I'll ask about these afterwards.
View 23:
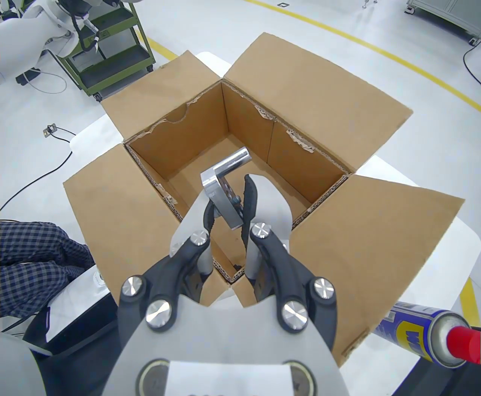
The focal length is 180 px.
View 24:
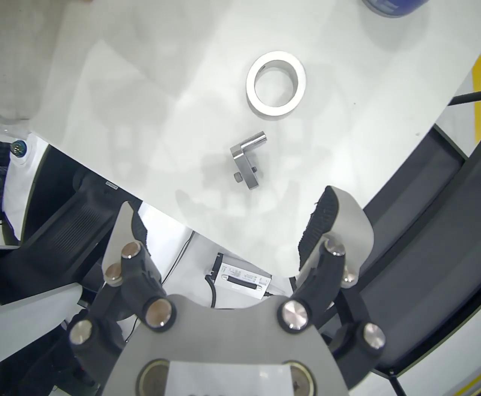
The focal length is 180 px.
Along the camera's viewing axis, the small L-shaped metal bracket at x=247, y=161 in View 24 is 15.7 cm out.
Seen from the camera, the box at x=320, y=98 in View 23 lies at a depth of 27.8 cm.
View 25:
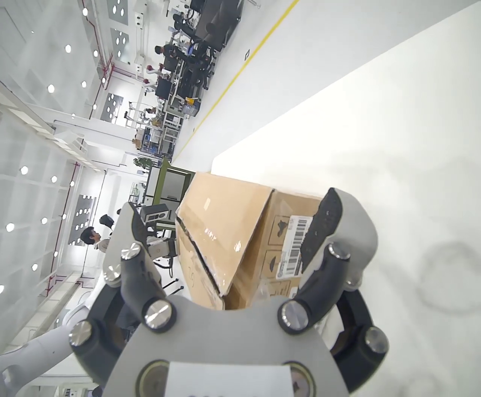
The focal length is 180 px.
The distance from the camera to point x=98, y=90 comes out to 584.3 cm.
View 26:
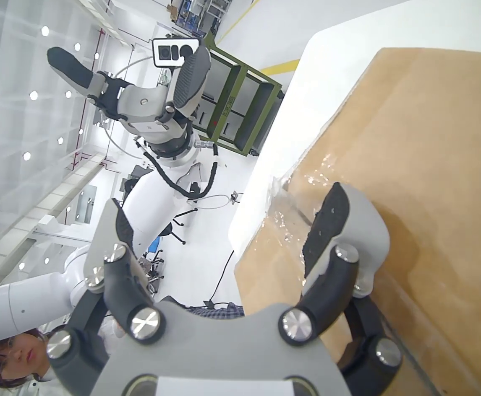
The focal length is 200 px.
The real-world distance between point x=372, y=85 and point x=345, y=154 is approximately 4.4 cm.
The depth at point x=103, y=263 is 8.0 cm.
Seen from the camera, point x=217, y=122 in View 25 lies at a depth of 309.4 cm.
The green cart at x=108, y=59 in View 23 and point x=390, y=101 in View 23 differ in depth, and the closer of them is point x=390, y=101 in View 23.
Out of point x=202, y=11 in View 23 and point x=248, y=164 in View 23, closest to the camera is point x=248, y=164 in View 23.
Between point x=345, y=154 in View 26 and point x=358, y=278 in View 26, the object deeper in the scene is point x=345, y=154 in View 26.
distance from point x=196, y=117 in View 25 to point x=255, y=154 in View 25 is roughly 446.9 cm
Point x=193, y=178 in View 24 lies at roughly 19.1 cm from the camera.
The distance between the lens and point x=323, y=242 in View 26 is 8.7 cm.
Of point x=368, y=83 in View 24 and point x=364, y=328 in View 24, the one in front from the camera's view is point x=364, y=328 in View 24.
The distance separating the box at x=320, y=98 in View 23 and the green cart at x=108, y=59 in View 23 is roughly 192.2 cm.
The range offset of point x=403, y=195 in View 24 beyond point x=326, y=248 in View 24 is 57.6 cm.
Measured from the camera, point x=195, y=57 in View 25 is 379.3 cm away.
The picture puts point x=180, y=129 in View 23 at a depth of 37.9 cm.
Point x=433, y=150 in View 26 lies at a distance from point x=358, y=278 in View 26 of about 6.7 cm.
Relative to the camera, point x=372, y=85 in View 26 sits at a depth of 11.8 cm.
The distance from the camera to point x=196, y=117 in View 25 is 452.0 cm.
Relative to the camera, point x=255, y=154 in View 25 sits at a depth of 54.3 cm.
